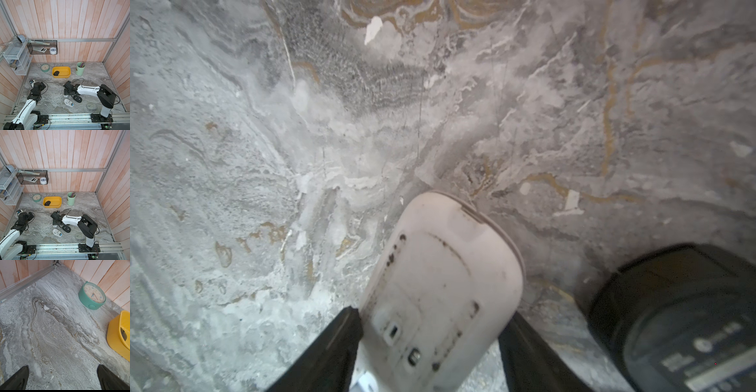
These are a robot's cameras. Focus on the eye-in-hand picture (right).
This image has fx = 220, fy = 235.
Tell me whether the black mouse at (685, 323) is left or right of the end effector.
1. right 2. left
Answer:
1. right
